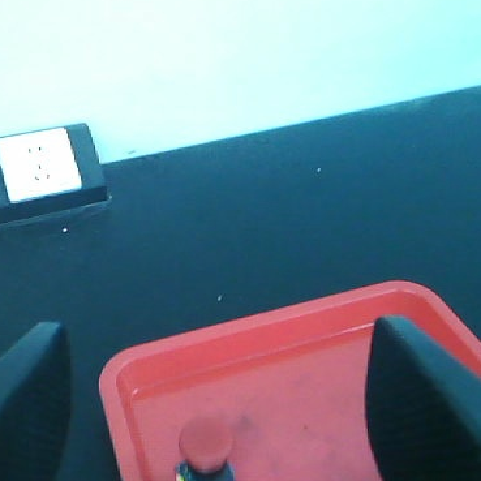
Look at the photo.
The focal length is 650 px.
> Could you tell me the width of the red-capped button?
0.036 m.
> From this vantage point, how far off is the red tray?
0.587 m.
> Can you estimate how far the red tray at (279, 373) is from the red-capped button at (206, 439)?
0.155 m.
